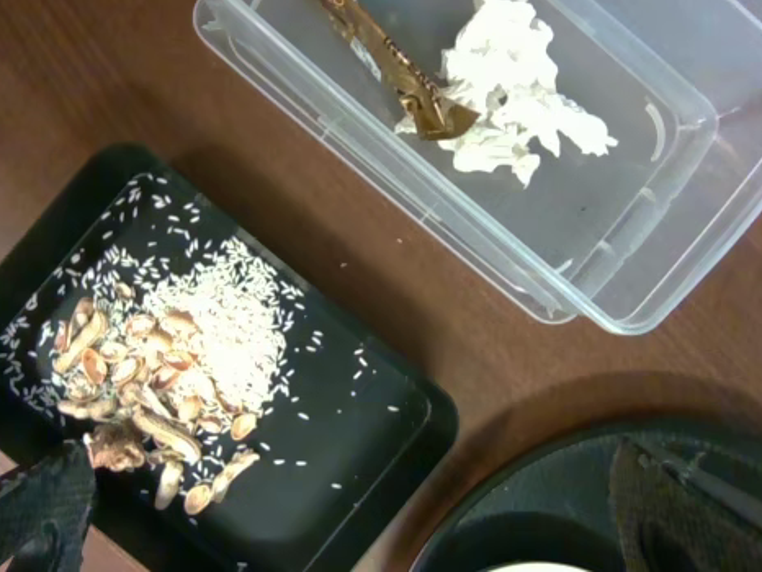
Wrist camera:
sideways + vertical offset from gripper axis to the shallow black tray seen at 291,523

To line the gripper up with the shallow black tray seen at 291,523 in its own frame, it should move 42mm left and 221mm down.

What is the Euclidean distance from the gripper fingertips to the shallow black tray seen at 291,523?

The straight-line distance between the gripper tips and the shallow black tray seen at 291,523 is 281mm.

